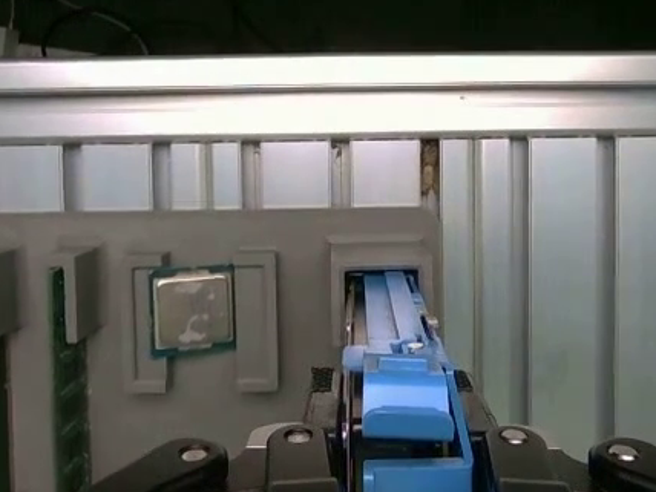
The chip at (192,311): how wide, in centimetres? About 3.3 cm.
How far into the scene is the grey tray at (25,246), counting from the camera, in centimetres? Looks like 25.8 cm.
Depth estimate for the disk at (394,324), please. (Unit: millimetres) Maybe 176 mm.
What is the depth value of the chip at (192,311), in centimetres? Estimated at 25.5 cm.
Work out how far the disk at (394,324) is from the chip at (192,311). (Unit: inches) approx 4.5 in
